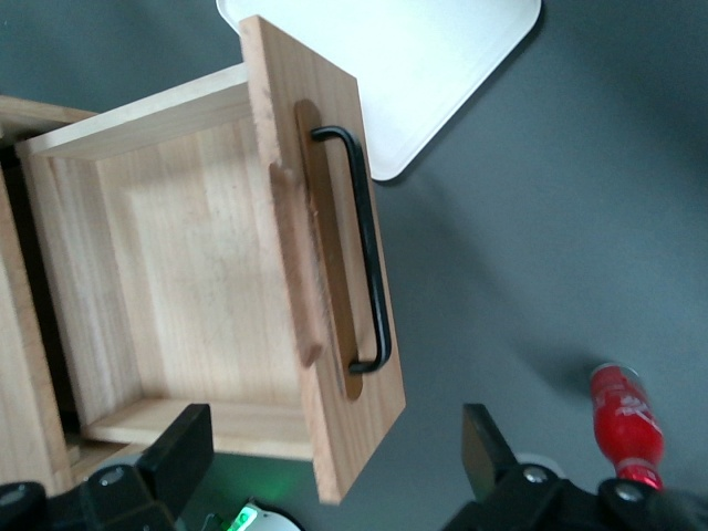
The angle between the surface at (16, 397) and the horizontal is 4°.
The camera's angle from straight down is 28°.
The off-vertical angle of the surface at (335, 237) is 3°.
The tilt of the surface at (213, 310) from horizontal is 3°.
